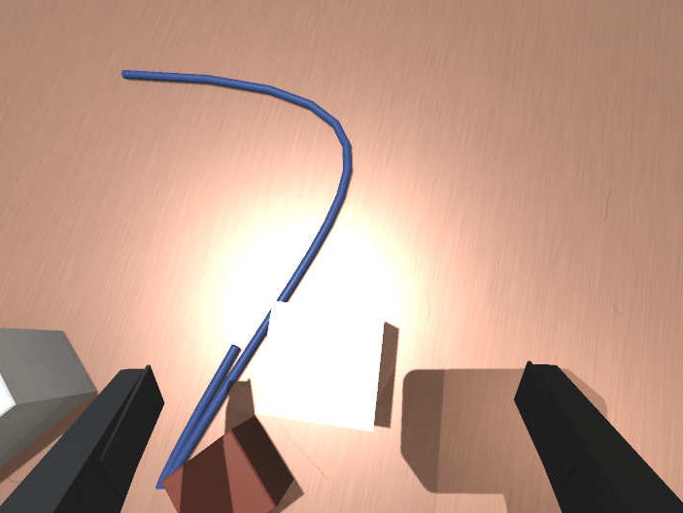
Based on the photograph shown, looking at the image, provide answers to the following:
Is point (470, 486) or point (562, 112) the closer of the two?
point (470, 486)

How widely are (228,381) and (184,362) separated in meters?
0.024

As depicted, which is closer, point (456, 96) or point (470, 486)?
point (470, 486)

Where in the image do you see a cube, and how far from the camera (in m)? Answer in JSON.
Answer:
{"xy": [231, 476], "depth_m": 0.134}

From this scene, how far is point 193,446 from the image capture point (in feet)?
0.532

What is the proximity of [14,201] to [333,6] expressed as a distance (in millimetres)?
194

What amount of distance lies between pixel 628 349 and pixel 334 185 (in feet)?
0.462

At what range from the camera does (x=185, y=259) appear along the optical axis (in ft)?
0.603

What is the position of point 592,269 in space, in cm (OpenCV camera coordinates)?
(10.6, 0.5, 16.7)

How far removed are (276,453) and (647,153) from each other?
0.207m

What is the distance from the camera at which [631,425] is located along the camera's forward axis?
15.3 centimetres

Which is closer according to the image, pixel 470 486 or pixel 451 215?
pixel 470 486

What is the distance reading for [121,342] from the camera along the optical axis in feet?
0.583

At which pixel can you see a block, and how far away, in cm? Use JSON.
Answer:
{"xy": [322, 365], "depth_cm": 13.5}

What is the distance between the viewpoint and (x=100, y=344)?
7.02 inches

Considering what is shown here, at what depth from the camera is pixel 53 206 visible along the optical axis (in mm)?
196

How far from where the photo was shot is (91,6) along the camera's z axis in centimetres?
22.3

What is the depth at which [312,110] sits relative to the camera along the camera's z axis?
0.192m

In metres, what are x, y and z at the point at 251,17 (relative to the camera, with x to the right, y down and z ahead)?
(-0.049, -0.130, 0.211)
